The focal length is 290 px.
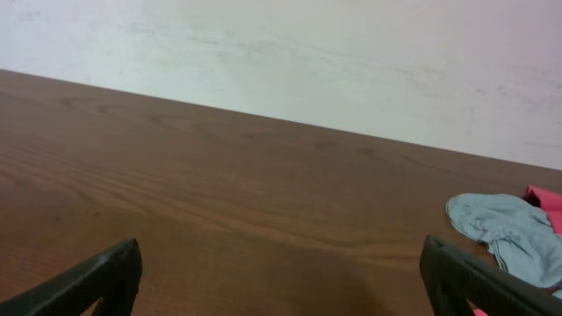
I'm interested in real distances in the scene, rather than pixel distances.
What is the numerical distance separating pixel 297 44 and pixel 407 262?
0.409m

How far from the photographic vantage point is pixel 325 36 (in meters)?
0.518

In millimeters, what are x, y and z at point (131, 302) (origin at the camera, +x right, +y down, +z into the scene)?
(-47, 46, 90)

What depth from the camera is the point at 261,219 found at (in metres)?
0.350

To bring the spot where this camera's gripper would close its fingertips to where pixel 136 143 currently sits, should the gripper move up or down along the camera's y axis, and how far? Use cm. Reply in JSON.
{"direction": "up", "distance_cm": 5.7}

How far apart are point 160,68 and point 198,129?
7.56 inches

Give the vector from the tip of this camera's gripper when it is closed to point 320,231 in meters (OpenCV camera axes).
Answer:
(0.051, 0.055, 0.249)

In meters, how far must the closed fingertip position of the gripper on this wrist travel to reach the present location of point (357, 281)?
0.230

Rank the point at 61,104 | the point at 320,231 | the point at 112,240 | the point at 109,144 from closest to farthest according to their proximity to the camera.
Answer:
1. the point at 112,240
2. the point at 320,231
3. the point at 109,144
4. the point at 61,104

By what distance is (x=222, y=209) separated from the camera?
1.167 feet

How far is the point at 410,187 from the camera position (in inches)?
17.69

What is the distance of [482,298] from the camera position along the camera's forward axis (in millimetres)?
67

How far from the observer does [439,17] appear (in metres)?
0.473

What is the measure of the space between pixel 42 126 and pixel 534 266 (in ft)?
2.387

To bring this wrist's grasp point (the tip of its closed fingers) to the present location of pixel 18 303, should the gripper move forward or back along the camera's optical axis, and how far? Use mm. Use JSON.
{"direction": "back", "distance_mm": 37}

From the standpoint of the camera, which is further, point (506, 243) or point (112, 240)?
point (506, 243)

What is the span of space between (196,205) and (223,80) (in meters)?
0.326

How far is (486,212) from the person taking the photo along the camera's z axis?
1.288ft

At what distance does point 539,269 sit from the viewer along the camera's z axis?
0.324 m

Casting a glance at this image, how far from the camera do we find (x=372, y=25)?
0.496 meters

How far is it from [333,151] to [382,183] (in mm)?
109

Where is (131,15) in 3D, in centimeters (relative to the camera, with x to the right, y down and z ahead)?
(-29.6, -28.5, 56.8)

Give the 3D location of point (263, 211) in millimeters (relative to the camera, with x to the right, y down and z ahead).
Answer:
(-18, 69, 362)

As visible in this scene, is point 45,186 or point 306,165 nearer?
point 45,186

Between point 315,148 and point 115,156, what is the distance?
1.073 ft

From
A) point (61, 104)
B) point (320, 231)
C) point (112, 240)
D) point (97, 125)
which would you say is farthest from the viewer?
point (61, 104)

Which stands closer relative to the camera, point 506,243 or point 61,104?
point 506,243
